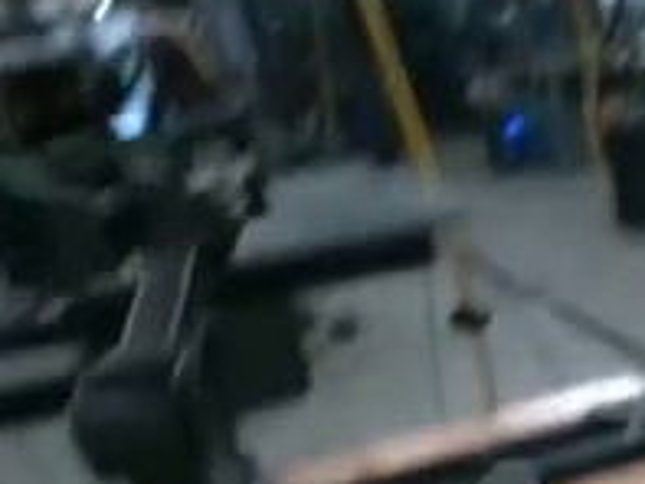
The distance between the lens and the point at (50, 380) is 1.164 m.
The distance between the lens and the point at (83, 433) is 0.693 m.
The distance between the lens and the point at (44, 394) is 1.167 m.
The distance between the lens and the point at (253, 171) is 0.590 m.
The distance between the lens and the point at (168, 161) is 0.557 m.
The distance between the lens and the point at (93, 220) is 0.513 m.
